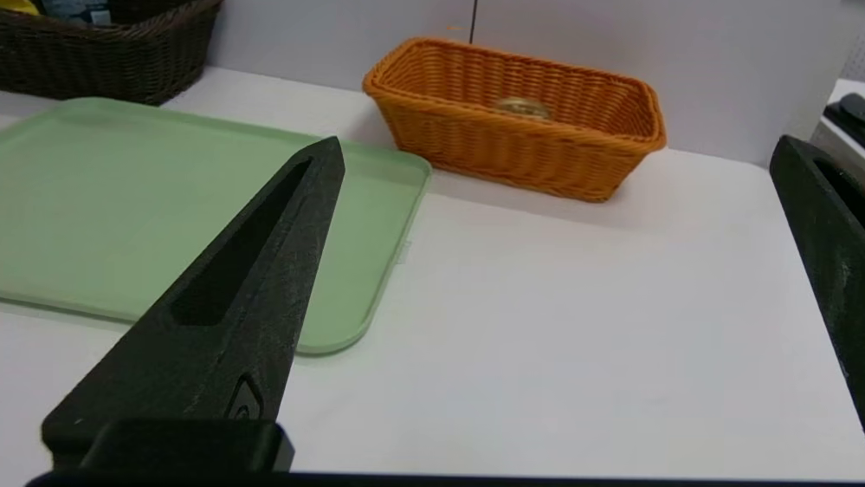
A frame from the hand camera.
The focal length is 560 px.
If only the left half of the picture were kept, would the part of the tray seen at (96, 193) be cropped out?

no

If you stood in front of the camera looking at it, would the tray seen at (96, 193) be on your right?

yes

